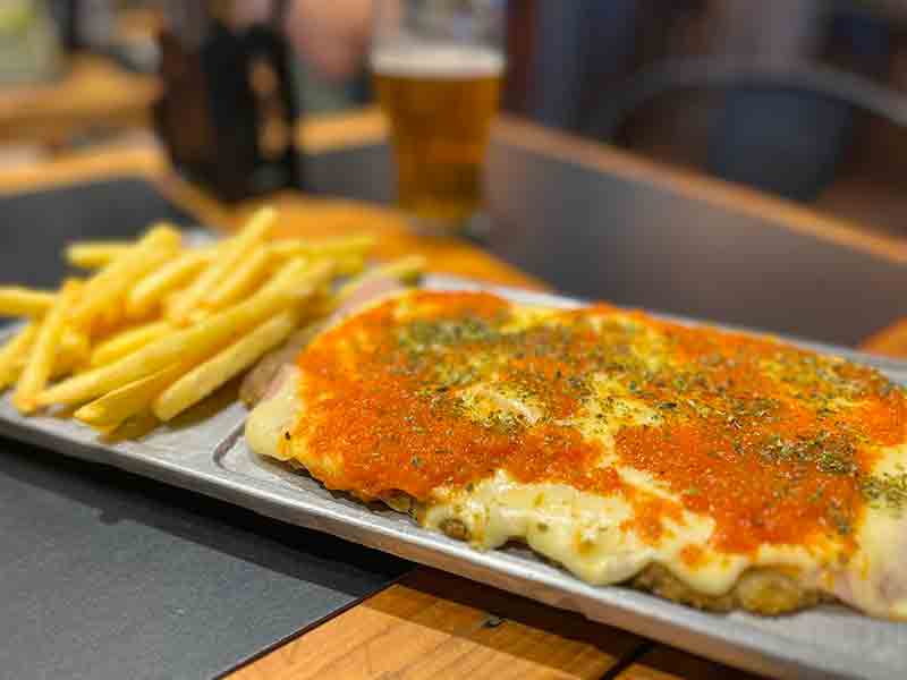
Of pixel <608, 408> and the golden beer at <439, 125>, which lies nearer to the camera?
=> pixel <608, 408>
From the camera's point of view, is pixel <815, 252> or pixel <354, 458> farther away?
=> pixel <815, 252>
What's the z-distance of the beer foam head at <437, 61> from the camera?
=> 740 mm
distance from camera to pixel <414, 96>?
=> 736 mm
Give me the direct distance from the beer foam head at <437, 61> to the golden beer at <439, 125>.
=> 38 mm
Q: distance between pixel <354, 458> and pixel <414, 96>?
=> 328 mm
